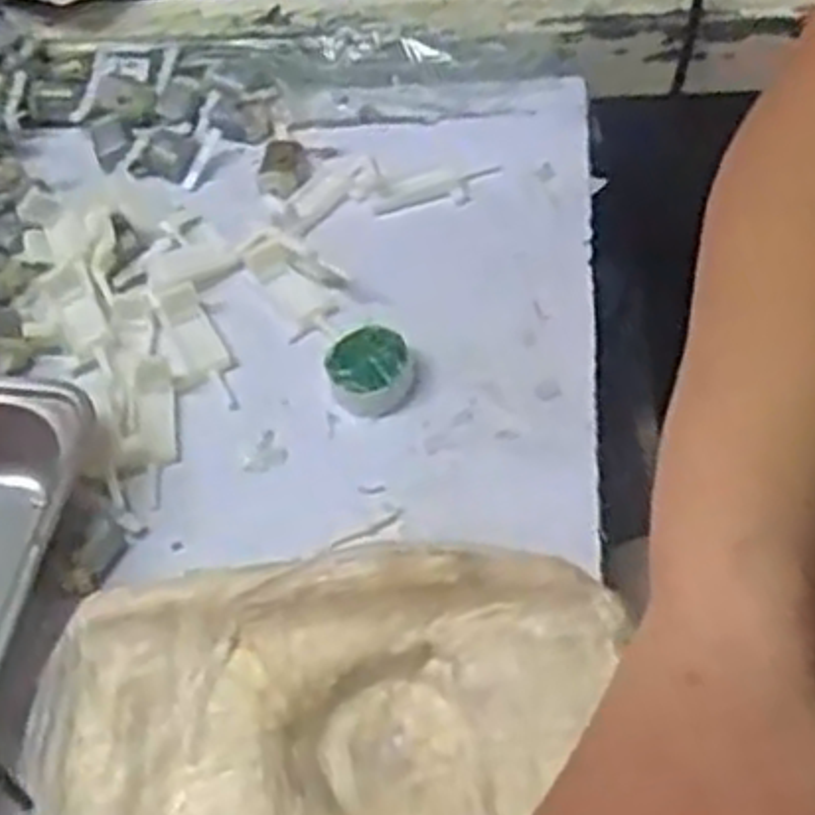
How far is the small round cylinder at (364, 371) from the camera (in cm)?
47.0
